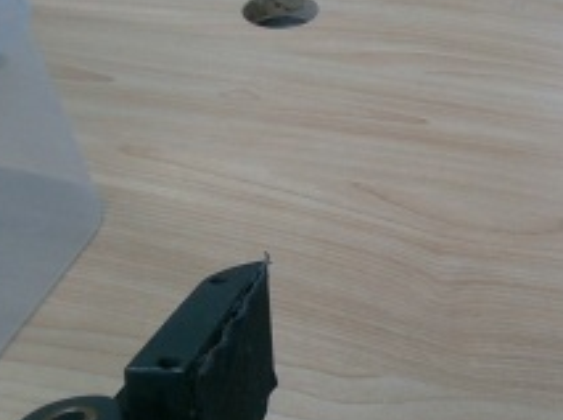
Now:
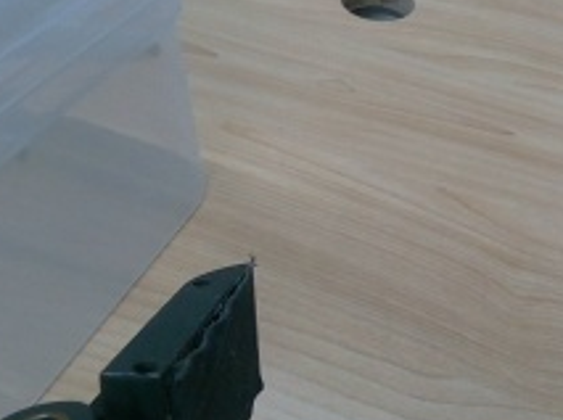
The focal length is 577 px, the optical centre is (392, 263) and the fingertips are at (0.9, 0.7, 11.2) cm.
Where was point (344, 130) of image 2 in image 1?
[251, 138]
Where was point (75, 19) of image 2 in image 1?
out of view
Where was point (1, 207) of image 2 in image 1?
out of view
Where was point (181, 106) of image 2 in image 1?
[56, 128]
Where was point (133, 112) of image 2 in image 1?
out of view
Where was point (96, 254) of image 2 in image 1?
out of view
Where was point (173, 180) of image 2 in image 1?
[61, 208]
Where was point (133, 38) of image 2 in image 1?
out of view
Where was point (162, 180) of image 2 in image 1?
[43, 207]
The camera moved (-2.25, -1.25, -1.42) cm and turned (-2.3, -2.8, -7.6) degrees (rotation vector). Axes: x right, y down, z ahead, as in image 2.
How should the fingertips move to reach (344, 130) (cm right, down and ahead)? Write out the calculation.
Same point in image 1: (251, 138)
Lens distortion: small
Corrected for the turn = (251, 138) rotated by (2.3, 2.8, 7.6) degrees = (298, 99)
Shift in x = 298 - 344 = -46 px
Pixels from centre = 298 - 392 = -94 px
Depth = (focal length * move right - pixels from centre * move ahead) / shift = (577 * (-2.25) - (-94) * (-1.42)) / (-46) = (-1298.25 - 133.48) / (-46) = -1431.73 / (-46) = 31.1 cm
Right of the camera = (x - centre x) * depth / focal length = (344 - 392) * 31.1 / 577 = -2.6 cm
Down from the camera = (y - centre y) * depth / focal length = (130 - 263) * 31.1 / 577 = -7.2 cm
Offset = (right, down, depth) - fingertips = (-2.6, -7.2, 31.1) - (0.9, 0.7, 11.2) = (-3.5, -7.9, 19.9) cm
Would closing now pinch that exact spot? no
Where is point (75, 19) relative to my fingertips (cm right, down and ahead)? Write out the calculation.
Same point in image 1: out of view, so can't triangulate
Estimated depth: about 15.6 cm
Right of the camera: about -8.7 cm
Down from the camera: about -6.7 cm
Offset = (right, down, depth) - fingertips = (-8.7, -6.7, 15.6) - (0.9, 0.7, 11.2) = (-9.6, -7.4, 4.4) cm
Would closing now pinch that exact spot? no
